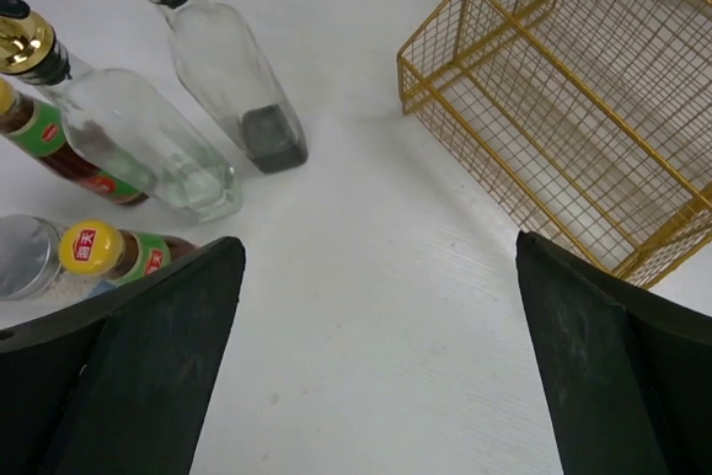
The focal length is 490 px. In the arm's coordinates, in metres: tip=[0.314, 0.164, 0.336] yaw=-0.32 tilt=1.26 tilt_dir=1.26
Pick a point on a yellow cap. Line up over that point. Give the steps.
Yellow cap: pixel (91, 246)
Going straight down, the gripper lands at: (404, 335)
Offset right in the picture ≈ -0.178 m
Offset up in the picture ≈ 0.034 m
Picture right, in the arm's axes = (cos(yaw), sin(yaw)) = (cos(-0.32), sin(-0.32)) = (0.949, -0.315)
Picture up, in the arm's axes = (-sin(yaw), cos(yaw)) = (0.315, 0.949)
Move = offset right * picture right + offset up * picture up = -0.178 * (0.949, -0.315) + 0.034 * (0.315, 0.949) = (-0.158, 0.088) m
Goal = tip + move = (0.314, 0.164) + (-0.158, 0.088) = (0.156, 0.252) m
Distance to move = sqrt((-0.158)^2 + 0.088^2) = 0.181 m
Already lined up (within 0.02 m)? 0.181 >= 0.02, so no
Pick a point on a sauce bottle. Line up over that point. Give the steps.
Sauce bottle: pixel (31, 123)
Going straight down, the gripper lands at: (404, 335)
Offset right in the picture ≈ -0.261 m
Offset up in the picture ≈ 0.134 m
Picture right, in the arm's axes = (cos(yaw), sin(yaw)) = (cos(-0.32), sin(-0.32)) = (0.949, -0.315)
Picture up, in the arm's axes = (-sin(yaw), cos(yaw)) = (0.315, 0.949)
Move = offset right * picture right + offset up * picture up = -0.261 * (0.949, -0.315) + 0.134 * (0.315, 0.949) = (-0.205, 0.209) m
Goal = tip + move = (0.314, 0.164) + (-0.205, 0.209) = (0.109, 0.373) m
Distance to move = sqrt((-0.205)^2 + 0.209^2) = 0.293 m
Already lined up (within 0.02 m)? 0.293 >= 0.02, so no
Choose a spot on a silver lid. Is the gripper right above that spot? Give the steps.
Silver lid: pixel (28, 238)
Going straight down, the gripper lands at: (404, 335)
Offset right in the picture ≈ -0.250 m
Offset up in the picture ≈ 0.052 m
Picture right, in the arm's axes = (cos(yaw), sin(yaw)) = (cos(-0.32), sin(-0.32)) = (0.949, -0.315)
Picture up, in the arm's axes = (-sin(yaw), cos(yaw)) = (0.315, 0.949)
Move = offset right * picture right + offset up * picture up = -0.250 * (0.949, -0.315) + 0.052 * (0.315, 0.949) = (-0.221, 0.128) m
Goal = tip + move = (0.314, 0.164) + (-0.221, 0.128) = (0.093, 0.292) m
Distance to move = sqrt((-0.221)^2 + 0.128^2) = 0.255 m
Lined up (within 0.02 m)? 0.255 >= 0.02, so no
